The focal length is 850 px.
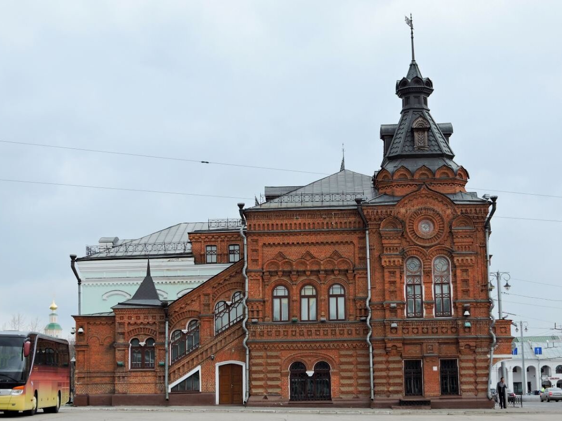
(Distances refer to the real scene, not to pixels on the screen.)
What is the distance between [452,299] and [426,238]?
303cm

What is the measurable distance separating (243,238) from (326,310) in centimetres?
693

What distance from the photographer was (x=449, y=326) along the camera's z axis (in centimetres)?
3887

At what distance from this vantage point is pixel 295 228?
40.2 metres

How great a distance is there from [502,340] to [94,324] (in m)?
19.6

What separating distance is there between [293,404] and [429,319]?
7338 millimetres

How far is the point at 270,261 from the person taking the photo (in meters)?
40.3

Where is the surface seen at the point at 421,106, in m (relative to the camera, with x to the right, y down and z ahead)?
(7.05, -5.22, 42.74)

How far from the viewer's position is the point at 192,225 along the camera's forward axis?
55.3 meters

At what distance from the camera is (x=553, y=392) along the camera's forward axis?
61.9 metres

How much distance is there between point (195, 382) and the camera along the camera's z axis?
40.4 metres

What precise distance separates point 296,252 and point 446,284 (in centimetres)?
714

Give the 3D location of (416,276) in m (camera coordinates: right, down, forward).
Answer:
(6.31, 3.10, 39.56)

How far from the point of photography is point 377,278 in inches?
1559

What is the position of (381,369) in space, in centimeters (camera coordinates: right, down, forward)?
(461, 727, 3878)

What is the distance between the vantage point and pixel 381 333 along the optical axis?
128 feet

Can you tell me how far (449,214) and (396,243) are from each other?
9.24 ft

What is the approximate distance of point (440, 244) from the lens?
3952 centimetres
